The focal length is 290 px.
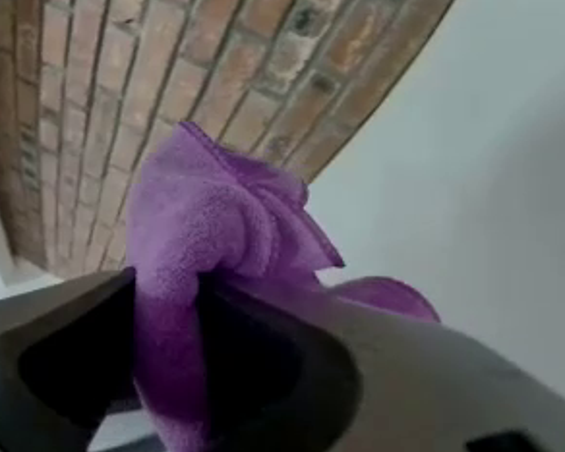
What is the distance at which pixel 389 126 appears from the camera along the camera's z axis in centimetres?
39.5

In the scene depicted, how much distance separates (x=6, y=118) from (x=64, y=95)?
0.205 meters

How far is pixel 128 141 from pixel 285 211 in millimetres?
462

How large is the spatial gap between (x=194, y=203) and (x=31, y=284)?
1.380m

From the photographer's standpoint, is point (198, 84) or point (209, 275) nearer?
point (209, 275)

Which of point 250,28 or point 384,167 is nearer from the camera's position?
point 250,28

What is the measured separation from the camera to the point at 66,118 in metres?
0.414

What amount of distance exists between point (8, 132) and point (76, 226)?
349 mm

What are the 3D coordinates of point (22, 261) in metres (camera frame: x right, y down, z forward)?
(-1.071, 0.245, 0.972)

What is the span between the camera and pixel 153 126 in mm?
437

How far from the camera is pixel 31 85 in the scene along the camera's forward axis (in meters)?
0.350

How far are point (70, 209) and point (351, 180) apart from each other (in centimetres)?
67.4

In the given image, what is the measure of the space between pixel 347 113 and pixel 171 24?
28.4 cm

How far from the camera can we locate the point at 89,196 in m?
0.593

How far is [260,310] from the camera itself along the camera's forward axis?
82 millimetres

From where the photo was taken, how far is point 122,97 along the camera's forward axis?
388 mm

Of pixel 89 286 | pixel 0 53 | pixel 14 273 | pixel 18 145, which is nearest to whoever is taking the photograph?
pixel 89 286

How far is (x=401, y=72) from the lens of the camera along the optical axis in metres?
0.378

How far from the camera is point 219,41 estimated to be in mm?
328

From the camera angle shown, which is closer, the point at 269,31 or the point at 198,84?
the point at 269,31

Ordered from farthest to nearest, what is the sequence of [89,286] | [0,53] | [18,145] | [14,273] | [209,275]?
[14,273] → [18,145] → [0,53] → [209,275] → [89,286]

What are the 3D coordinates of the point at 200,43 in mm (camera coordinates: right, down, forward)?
(-96, -239, 327)

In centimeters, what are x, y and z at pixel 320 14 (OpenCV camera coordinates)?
(6.5, -24.8, 31.2)
